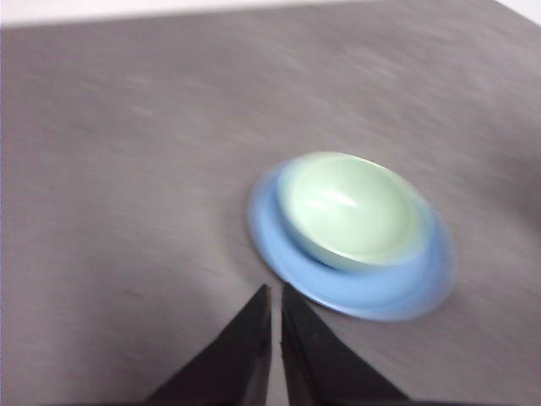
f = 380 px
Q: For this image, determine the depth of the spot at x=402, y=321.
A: Roughly 14.2 inches
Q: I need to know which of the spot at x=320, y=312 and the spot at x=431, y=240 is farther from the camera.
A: The spot at x=431, y=240
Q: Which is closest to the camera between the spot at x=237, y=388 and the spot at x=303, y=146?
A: The spot at x=237, y=388
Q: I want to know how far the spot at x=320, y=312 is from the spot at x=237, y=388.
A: Roughly 11.8 inches
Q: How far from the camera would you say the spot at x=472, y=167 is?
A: Roughly 20.8 inches
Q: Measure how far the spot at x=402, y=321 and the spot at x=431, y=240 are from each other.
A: Roughly 4.2 inches
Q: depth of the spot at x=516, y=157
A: Roughly 21.9 inches
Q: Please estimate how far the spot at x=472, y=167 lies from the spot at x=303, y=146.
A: Roughly 9.2 inches
